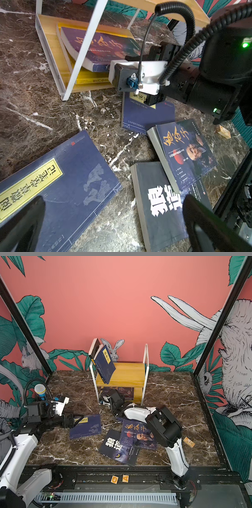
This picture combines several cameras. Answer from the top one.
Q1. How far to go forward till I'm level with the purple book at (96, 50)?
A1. about 26.8 centimeters

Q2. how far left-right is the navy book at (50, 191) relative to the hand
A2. 9.4 centimeters left

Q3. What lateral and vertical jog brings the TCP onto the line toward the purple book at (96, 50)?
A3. 2.9 centimeters left and 8.0 centimeters up

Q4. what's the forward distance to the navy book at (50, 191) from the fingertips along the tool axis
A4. about 9.0 centimeters

